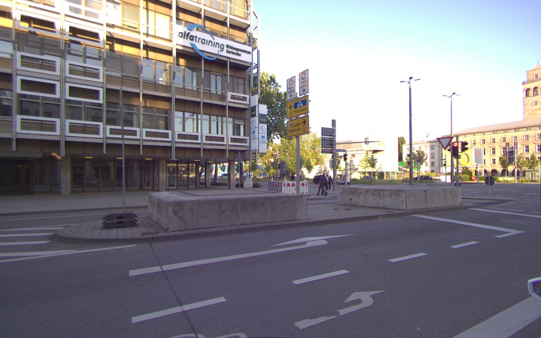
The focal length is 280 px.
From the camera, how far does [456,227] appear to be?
7.51 metres

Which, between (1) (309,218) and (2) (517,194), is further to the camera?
(2) (517,194)

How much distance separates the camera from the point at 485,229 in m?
7.28

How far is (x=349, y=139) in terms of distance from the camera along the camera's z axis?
107 feet

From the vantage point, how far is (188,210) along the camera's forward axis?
648cm

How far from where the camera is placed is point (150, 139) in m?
22.6

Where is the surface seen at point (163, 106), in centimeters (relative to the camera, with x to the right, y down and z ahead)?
(-952, -540, 2419)

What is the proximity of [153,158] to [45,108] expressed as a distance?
32.7ft

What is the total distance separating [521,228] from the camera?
757 cm

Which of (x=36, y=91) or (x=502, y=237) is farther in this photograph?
(x=36, y=91)

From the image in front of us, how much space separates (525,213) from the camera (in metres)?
10.1

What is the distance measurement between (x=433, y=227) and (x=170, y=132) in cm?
2100

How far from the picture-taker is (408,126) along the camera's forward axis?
39374 mm

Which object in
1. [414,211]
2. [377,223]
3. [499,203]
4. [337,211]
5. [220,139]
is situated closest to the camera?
[377,223]

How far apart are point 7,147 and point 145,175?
14.7 m

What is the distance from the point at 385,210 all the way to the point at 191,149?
64.9ft

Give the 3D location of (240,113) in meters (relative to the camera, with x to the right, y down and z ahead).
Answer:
(-3.28, -5.68, 28.42)

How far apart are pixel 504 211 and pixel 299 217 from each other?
839cm

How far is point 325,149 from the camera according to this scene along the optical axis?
30.9 m

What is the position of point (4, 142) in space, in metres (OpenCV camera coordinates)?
(-17.85, -1.81, 18.45)

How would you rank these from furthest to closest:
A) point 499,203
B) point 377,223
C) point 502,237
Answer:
point 499,203 > point 377,223 > point 502,237

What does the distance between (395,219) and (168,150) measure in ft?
67.8

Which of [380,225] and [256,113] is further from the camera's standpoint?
[256,113]
